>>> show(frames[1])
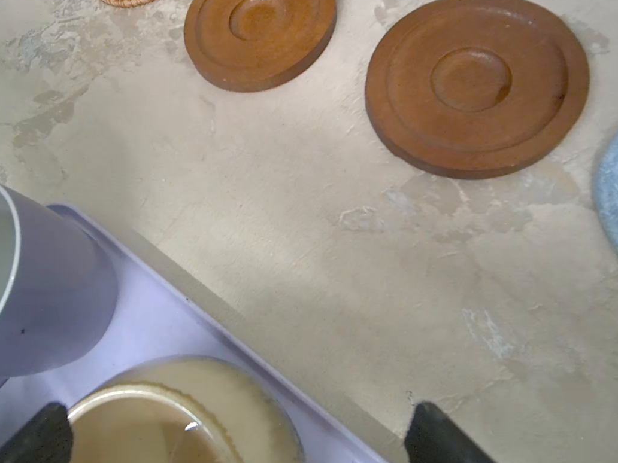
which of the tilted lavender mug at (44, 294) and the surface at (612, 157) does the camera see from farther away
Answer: The surface at (612, 157).
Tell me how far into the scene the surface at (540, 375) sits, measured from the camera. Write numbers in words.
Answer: Twenty-one centimetres.
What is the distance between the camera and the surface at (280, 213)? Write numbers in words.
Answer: Twenty-four centimetres.
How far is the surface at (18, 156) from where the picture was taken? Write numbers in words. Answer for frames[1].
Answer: Twenty-eight centimetres.
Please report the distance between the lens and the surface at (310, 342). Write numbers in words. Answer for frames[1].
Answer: Twenty-two centimetres.
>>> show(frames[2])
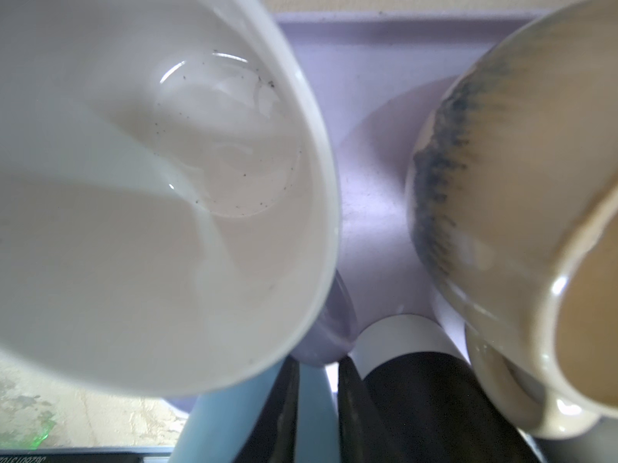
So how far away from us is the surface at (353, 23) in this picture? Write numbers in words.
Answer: Ten centimetres.
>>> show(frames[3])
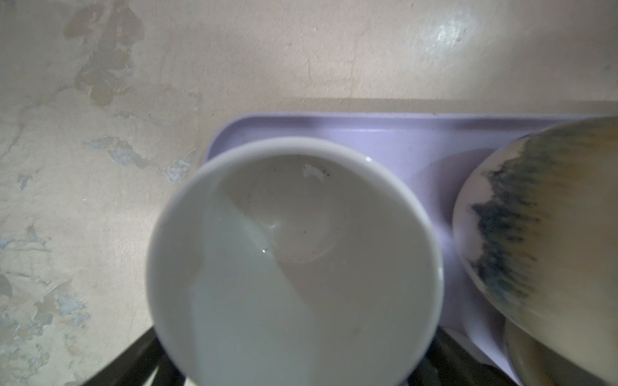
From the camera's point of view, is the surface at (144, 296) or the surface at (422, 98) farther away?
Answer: The surface at (144, 296).
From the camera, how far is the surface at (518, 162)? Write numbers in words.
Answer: Ten centimetres.
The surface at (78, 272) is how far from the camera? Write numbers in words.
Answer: Sixteen centimetres.
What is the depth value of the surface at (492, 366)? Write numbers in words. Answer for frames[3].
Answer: Thirteen centimetres.
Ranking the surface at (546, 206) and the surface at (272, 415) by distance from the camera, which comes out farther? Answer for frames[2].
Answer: The surface at (272, 415).
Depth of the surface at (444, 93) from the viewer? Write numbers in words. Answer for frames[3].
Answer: Fourteen centimetres.
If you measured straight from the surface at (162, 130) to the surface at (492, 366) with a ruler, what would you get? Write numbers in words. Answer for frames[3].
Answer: Twenty-five centimetres.
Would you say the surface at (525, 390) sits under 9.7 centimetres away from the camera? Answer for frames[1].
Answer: Nope.
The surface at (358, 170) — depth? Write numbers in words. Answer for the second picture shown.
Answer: Thirteen centimetres.
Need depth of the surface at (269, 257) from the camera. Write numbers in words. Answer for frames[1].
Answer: Twenty-four centimetres.
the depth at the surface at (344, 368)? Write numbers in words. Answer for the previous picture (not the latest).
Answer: Eight centimetres.
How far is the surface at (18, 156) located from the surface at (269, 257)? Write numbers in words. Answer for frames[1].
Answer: Twenty-two centimetres.
